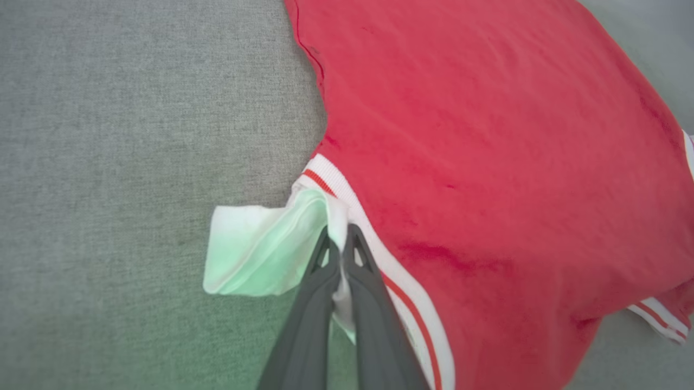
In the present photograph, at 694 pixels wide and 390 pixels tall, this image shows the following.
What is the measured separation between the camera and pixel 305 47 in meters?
0.156

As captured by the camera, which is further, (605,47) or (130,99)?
(605,47)

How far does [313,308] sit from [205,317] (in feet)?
0.237

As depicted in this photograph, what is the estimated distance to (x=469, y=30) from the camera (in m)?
0.192

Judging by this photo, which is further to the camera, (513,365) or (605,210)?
(605,210)

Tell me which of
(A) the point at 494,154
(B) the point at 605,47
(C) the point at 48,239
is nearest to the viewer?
(C) the point at 48,239

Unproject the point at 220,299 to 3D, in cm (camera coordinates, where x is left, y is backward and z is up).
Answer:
(5.3, -11.2, -4.8)

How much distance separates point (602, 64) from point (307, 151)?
0.852 feet

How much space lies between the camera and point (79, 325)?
100mm

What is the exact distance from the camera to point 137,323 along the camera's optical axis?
0.104m

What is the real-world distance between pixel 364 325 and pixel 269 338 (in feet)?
0.227

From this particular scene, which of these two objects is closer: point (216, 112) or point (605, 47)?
point (216, 112)

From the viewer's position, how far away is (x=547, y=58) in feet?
0.660

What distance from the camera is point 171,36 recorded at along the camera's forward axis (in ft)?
0.478

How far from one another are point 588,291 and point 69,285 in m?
0.259

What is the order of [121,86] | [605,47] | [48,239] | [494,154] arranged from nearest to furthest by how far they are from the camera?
[48,239]
[121,86]
[494,154]
[605,47]

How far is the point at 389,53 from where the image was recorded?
170 mm

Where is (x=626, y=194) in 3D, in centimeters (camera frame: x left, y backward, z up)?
(-19.7, -17.8, -0.5)

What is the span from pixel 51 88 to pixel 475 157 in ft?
0.757

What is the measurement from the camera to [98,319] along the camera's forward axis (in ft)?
0.333

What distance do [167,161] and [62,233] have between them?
0.051m

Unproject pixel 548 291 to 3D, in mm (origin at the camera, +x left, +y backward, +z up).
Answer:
(-110, -141, -56)

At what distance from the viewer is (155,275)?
11.0 cm
